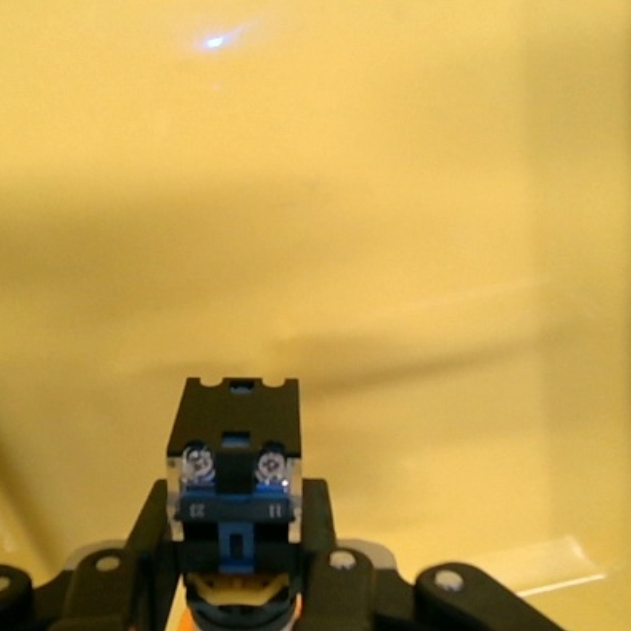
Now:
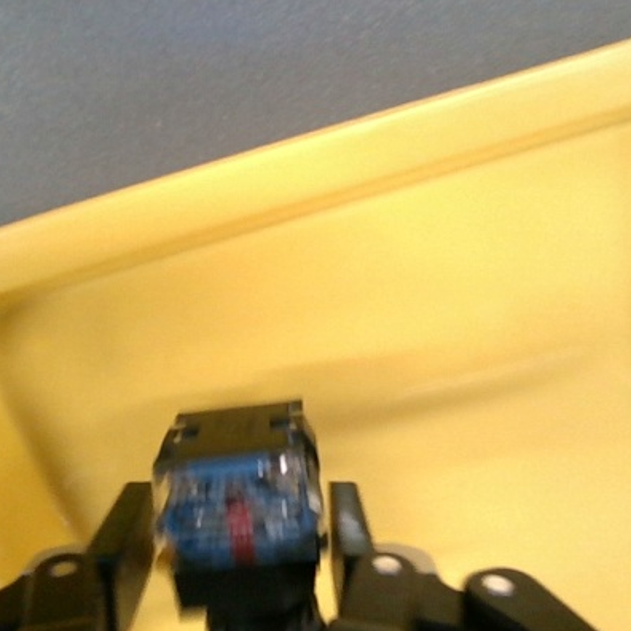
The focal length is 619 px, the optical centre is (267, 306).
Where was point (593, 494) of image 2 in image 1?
[476, 213]
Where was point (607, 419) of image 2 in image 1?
[494, 109]
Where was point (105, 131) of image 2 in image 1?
out of view
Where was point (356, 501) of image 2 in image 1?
on the gripper
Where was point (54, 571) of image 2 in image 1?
on the gripper
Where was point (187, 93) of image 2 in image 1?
out of view
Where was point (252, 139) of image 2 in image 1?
out of view
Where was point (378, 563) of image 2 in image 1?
on the gripper
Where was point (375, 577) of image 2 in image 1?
on the gripper
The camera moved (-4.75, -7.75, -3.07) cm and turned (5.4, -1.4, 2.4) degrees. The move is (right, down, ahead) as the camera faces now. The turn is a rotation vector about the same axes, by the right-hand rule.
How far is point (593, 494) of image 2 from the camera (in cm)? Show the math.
Same point in image 1: (476, 213)
Lens distortion: small
Without the rotation = (476, 213) rotated by (-5.4, 1.4, -2.4) degrees = (488, 263)
Parallax in y = 263 − 494 = -231 px
Pixels from centre = 263 − 306 = -43 px
Depth = (focal length × move down − pixels from centre × move ahead) / parallax = (619 × (-7.75) − (-43) × (-3.07)) / (-231) = (-4797.25 − 132.01) / (-231) = -4929.26 / (-231) = 21.3 cm
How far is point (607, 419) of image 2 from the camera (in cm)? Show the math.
Same point in image 1: (494, 109)
Lens distortion: small
Without the rotation = (494, 109) rotated by (-5.4, 1.4, -2.4) degrees = (498, 161)
Parallax in y = 161 − 419 = -258 px
Pixels from centre = 161 − 306 = -145 px
Depth = (focal length × move down − pixels from centre × move ahead) / parallax = (619 × (-7.75) − (-145) × (-3.07)) / (-258) = (-4797.25 − 445.15) / (-258) = -5242.4 / (-258) = 20.3 cm
